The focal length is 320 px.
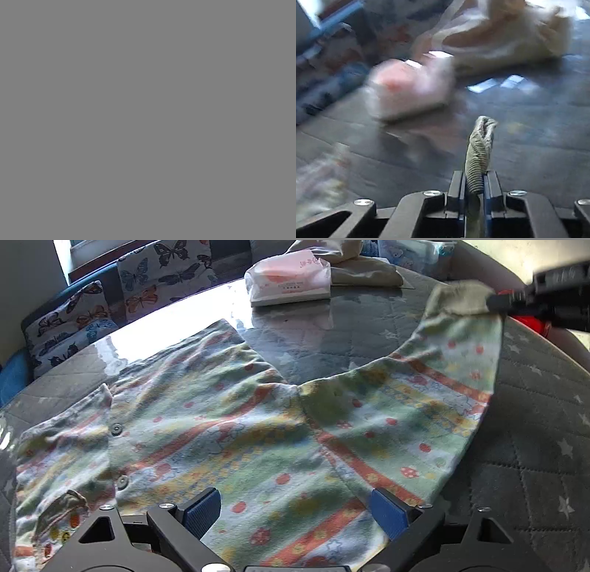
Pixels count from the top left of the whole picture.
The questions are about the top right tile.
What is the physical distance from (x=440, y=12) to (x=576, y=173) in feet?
5.377

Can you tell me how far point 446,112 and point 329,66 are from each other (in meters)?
1.637

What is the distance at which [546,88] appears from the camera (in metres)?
0.327

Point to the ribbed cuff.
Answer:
(479, 153)

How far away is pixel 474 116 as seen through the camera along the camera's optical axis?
1.172ft

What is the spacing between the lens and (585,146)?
9.47 inches

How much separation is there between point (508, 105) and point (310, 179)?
0.318 meters

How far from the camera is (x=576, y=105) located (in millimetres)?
282

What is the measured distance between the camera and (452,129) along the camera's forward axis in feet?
1.183

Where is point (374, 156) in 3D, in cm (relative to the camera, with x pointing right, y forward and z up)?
(-8.9, 40.3, -5.0)

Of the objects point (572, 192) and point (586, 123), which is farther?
point (586, 123)

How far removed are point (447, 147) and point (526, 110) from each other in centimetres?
9.2

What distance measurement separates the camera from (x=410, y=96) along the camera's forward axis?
412 millimetres

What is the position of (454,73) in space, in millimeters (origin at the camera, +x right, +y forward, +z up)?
(17, 447, 64)

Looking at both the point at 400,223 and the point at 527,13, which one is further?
the point at 527,13

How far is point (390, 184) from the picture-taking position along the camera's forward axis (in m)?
0.340

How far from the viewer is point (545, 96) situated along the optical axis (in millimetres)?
318

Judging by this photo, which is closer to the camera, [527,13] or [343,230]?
[343,230]
